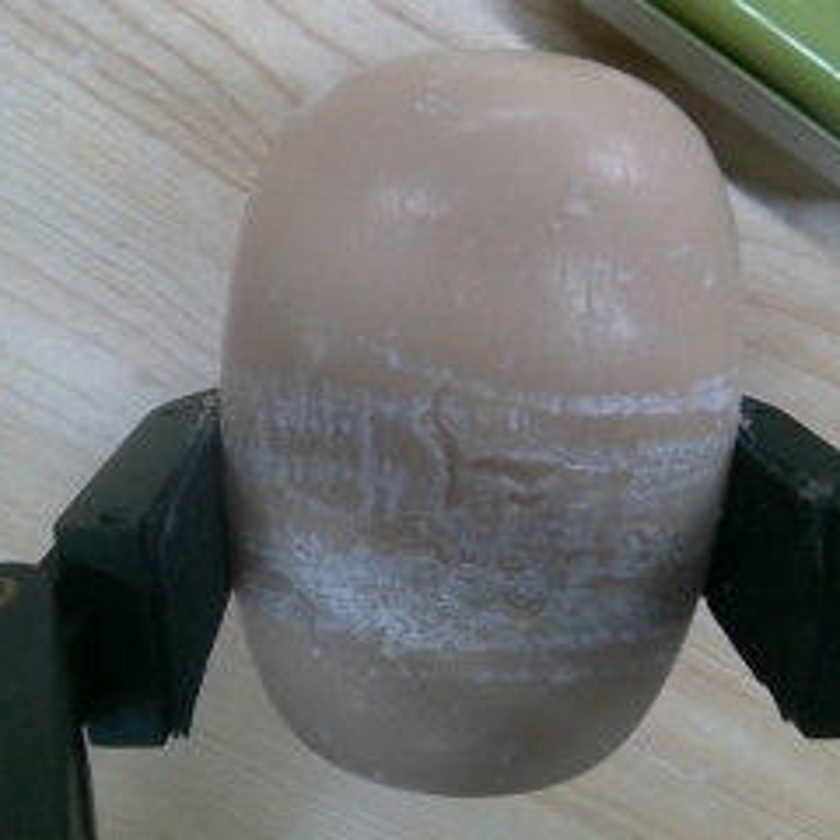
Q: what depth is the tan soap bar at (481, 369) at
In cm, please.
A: 6.8 cm
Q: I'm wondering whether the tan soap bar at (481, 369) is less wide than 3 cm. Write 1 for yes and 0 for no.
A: 0
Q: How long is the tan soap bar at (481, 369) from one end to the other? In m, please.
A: 0.076 m
